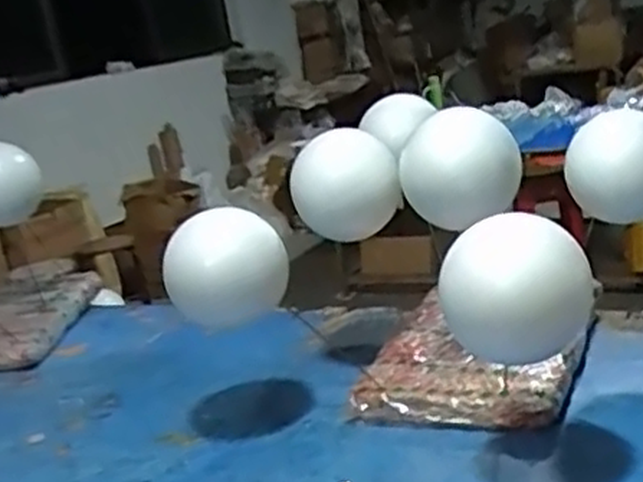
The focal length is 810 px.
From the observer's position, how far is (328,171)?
1573 mm

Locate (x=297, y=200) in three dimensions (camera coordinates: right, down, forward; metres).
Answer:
(-0.046, -0.077, 1.581)

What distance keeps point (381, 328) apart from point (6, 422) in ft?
2.687

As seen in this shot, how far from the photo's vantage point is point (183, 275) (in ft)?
4.514

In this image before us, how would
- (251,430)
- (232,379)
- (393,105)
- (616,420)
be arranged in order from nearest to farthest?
(616,420) → (251,430) → (232,379) → (393,105)

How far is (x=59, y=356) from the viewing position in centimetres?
203.7

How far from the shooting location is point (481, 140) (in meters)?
1.278

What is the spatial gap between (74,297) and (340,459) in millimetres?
1416

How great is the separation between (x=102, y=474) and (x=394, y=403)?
504 millimetres

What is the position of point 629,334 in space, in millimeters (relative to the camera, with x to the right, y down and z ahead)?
(612, 185, 1560)

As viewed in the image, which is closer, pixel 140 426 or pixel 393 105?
pixel 140 426

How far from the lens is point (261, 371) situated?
1.674m

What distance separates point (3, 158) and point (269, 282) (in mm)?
1418

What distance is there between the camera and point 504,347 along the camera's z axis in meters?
1.070

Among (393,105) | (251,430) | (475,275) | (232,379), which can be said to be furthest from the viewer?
(393,105)

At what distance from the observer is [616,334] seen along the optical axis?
61.66 inches

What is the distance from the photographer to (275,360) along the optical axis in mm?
1715

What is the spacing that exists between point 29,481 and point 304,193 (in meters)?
0.712

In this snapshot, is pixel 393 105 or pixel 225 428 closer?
pixel 225 428

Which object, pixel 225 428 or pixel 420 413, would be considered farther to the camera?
pixel 225 428

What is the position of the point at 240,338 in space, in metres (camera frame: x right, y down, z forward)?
(-0.175, 0.215, 1.787)

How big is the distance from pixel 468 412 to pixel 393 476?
0.588ft

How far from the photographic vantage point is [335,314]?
78.49 inches
